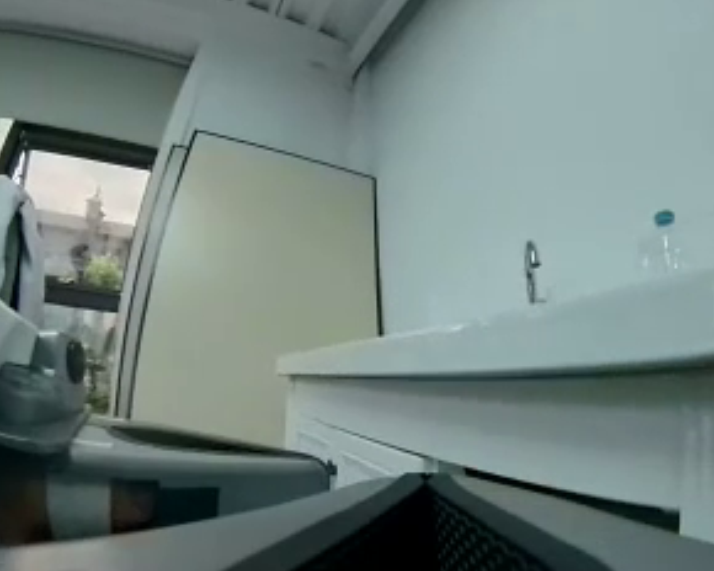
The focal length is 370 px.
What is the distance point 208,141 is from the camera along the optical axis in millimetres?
1710

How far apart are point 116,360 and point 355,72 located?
2338 millimetres

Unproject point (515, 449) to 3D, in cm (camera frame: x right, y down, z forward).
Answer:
(14.2, 15.2, 30.2)

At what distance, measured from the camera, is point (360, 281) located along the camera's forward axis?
1.682m

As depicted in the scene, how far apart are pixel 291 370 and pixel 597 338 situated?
77.7 cm

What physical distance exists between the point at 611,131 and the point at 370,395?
79.0 centimetres

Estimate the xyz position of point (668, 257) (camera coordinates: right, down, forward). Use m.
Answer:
(0.475, -0.050, 0.448)

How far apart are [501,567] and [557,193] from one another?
3.139 feet

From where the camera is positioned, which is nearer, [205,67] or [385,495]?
[385,495]

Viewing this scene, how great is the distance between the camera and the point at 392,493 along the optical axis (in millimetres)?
94

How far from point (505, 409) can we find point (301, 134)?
7.349ft

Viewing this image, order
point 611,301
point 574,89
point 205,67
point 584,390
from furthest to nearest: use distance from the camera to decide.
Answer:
point 205,67
point 574,89
point 584,390
point 611,301

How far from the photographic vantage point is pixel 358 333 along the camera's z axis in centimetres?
157.7

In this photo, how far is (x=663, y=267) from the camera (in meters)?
0.458

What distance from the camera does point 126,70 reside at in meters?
2.169

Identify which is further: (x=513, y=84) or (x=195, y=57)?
(x=195, y=57)

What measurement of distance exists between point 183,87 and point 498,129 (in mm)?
1918

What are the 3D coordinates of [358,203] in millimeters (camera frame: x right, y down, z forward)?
(0, -416, 1875)

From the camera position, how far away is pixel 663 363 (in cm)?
16.0

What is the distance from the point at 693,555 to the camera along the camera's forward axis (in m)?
0.044

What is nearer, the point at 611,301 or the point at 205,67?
the point at 611,301

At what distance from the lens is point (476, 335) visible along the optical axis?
30.6 cm

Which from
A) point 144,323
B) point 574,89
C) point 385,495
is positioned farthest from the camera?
point 144,323
